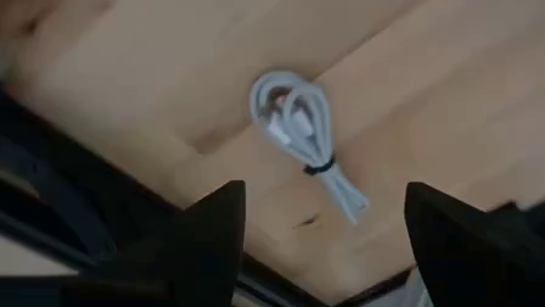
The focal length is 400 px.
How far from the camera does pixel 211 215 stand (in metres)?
0.081

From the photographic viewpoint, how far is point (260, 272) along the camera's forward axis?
0.309 m

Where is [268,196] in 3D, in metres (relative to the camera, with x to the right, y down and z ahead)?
(-0.002, 0.029, 0.267)

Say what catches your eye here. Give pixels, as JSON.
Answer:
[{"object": "white cable", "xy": [302, 129]}]

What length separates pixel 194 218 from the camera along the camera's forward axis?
0.080 m

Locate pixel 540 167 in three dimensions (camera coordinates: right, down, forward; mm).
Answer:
(191, 10, 268)

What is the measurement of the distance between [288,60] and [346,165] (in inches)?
3.33

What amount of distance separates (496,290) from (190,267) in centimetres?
5.2

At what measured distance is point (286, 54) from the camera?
20.0cm

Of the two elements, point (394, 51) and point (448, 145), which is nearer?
point (394, 51)

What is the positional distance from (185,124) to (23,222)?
11.2cm

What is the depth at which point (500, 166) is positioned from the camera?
0.264m

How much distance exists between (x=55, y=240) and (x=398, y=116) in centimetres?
21.8

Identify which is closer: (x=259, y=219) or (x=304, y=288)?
(x=259, y=219)

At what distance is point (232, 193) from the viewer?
97 millimetres

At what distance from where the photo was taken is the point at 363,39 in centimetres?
19.8

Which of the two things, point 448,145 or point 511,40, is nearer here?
point 511,40

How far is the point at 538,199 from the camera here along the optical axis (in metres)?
0.291
